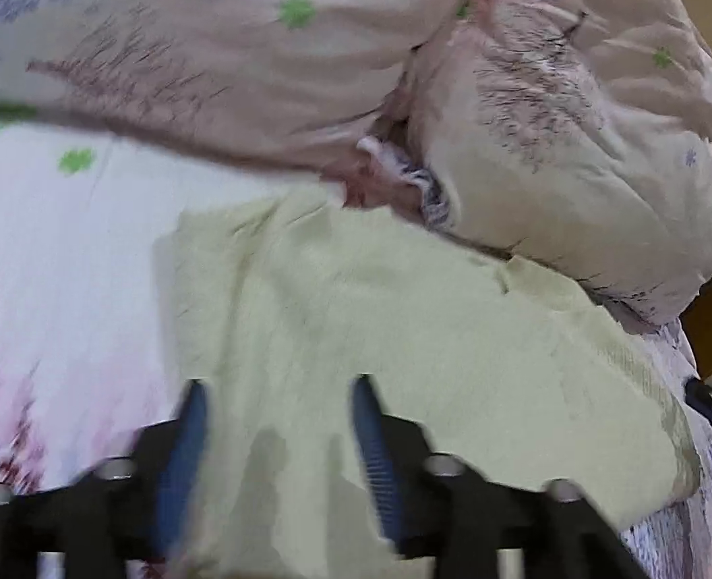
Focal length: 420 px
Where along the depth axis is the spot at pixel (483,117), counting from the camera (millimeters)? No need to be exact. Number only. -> 289
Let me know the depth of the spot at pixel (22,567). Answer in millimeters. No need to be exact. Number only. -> 45
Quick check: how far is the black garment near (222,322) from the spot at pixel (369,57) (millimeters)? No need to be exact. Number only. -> No black garment in this image
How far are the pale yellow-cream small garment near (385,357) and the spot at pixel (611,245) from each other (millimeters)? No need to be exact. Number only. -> 278
